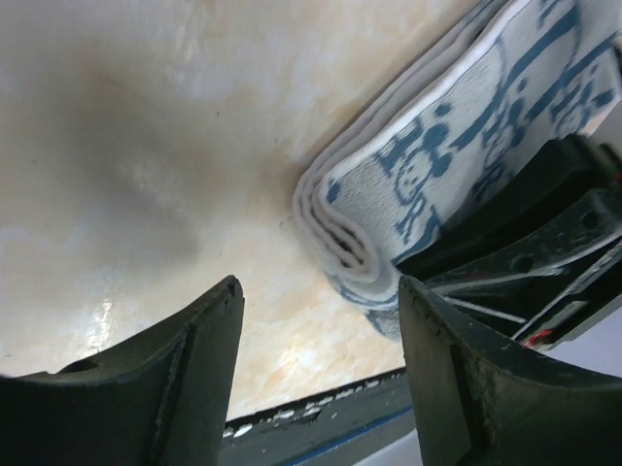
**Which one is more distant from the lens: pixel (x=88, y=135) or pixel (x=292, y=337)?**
Farther: pixel (x=292, y=337)

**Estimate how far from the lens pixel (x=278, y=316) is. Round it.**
The camera is 0.21 metres from pixel (x=278, y=316).

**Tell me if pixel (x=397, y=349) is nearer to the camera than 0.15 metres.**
no

